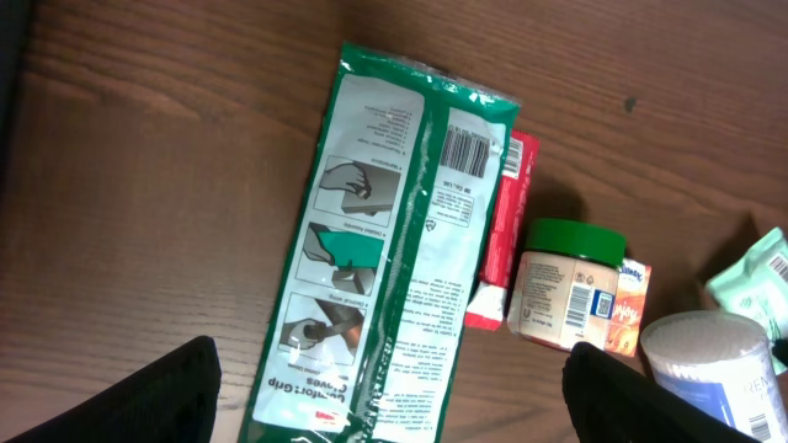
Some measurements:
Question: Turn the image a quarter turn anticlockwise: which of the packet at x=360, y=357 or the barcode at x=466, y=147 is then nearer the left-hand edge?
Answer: the barcode

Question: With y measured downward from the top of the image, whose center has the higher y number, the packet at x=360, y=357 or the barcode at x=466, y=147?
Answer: the packet

